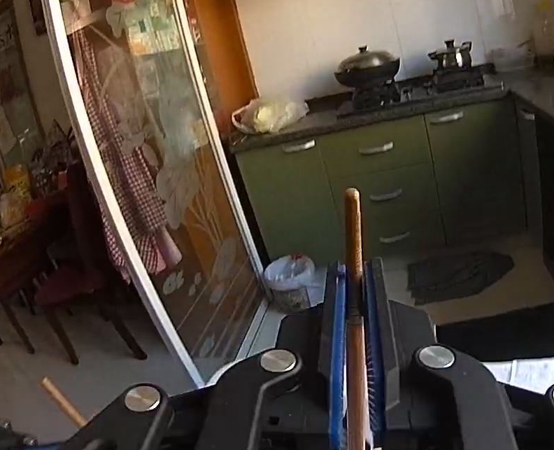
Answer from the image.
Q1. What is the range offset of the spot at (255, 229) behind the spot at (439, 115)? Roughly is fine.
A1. around 52 cm

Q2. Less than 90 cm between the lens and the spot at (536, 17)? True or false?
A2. false

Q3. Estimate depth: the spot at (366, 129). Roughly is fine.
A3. around 180 cm

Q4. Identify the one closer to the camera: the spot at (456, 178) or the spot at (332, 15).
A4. the spot at (456, 178)

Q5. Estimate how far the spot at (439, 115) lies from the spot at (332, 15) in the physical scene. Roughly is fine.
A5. around 89 cm

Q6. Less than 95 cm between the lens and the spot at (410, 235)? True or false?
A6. false

